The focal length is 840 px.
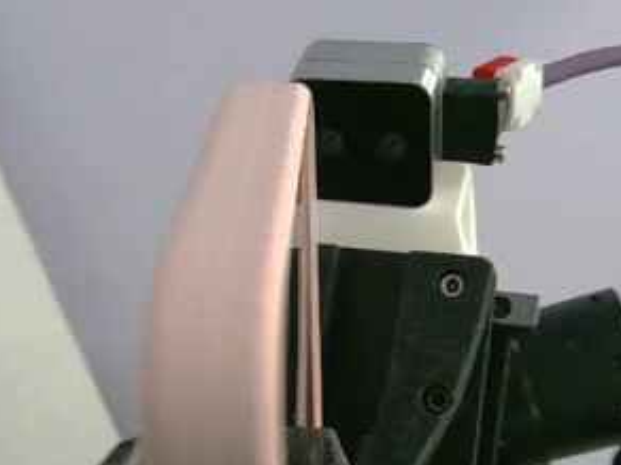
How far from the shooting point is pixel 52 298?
2.371ft

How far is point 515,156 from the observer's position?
748mm

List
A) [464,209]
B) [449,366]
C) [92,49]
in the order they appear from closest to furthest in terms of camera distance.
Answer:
[449,366] < [464,209] < [92,49]

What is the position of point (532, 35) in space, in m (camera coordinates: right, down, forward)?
(0.185, -0.163, 0.729)

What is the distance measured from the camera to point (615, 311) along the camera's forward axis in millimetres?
291

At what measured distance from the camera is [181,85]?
748 millimetres

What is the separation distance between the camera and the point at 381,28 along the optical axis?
73.4cm

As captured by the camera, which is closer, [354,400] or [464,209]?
[354,400]

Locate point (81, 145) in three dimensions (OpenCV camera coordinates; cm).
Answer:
(-20.6, -7.7, 76.2)

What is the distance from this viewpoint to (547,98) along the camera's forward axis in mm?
738

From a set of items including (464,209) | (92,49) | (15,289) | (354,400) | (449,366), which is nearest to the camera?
(449,366)

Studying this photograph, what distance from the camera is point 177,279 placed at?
0.249ft

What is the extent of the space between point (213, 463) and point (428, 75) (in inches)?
6.98

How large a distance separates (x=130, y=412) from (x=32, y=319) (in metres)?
0.170

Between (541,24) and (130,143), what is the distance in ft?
1.199

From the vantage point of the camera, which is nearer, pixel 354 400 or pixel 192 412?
pixel 192 412

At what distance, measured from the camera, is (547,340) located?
0.956 feet

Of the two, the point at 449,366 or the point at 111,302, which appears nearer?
the point at 449,366

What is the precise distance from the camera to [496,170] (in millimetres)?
752

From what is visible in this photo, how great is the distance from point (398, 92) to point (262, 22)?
1.724 feet

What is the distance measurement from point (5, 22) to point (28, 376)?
0.316 meters

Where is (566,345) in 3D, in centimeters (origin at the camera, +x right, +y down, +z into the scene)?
(8.9, 3.9, 28.9)

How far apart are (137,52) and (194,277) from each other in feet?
2.303
